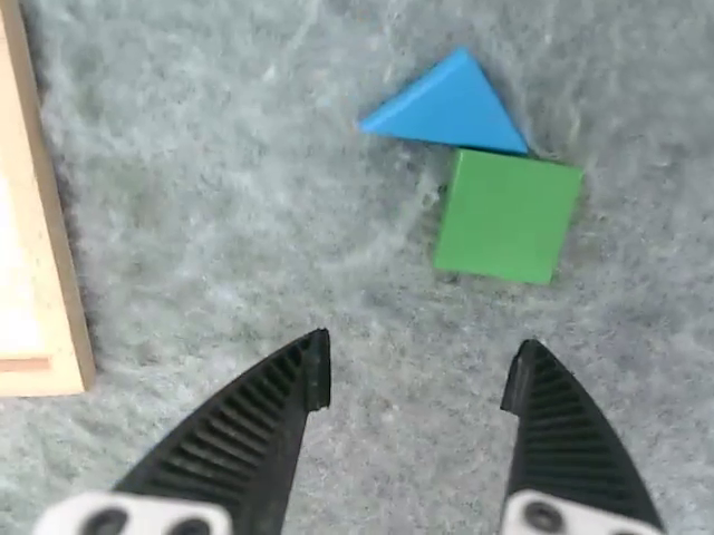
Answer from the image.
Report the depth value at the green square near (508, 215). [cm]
14.9cm
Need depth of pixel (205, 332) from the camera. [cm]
17.5cm
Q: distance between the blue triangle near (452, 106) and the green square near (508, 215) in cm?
3.6cm
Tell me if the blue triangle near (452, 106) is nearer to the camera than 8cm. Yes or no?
no
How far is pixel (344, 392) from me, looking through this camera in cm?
17.9cm
